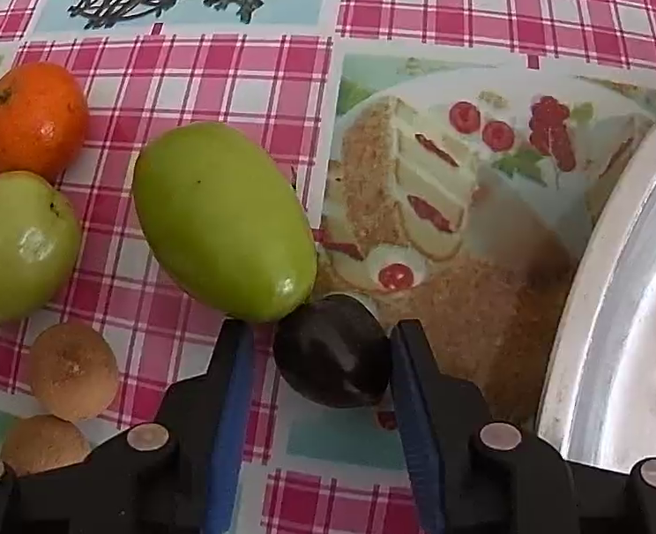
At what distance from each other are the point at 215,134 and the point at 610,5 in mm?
139

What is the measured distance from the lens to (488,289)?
5.39 inches

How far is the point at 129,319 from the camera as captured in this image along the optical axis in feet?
0.475

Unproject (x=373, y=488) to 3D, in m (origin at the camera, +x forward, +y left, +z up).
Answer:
(0.129, -0.011, -0.056)

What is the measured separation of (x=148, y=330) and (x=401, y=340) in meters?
0.072

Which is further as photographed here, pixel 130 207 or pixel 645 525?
pixel 130 207

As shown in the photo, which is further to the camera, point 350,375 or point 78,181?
point 78,181

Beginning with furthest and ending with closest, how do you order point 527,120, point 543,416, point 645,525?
point 527,120
point 543,416
point 645,525

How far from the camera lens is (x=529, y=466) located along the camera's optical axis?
0.074m

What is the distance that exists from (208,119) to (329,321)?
74 millimetres

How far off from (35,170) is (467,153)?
124mm

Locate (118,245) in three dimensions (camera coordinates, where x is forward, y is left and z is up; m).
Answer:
(0.150, 0.061, 0.005)

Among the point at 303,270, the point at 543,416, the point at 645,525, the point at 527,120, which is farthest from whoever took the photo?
the point at 527,120

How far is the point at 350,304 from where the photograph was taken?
0.128m

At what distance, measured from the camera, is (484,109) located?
14.6 centimetres

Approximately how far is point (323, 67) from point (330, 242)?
0.054m

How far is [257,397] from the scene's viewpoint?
13.7 centimetres

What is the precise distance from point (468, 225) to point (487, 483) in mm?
79

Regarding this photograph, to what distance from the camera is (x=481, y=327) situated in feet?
0.443

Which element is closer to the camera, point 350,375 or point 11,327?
point 350,375

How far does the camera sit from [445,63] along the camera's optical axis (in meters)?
0.150

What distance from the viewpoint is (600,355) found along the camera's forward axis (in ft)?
0.366

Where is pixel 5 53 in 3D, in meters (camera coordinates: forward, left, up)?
(0.171, 0.126, 0.080)
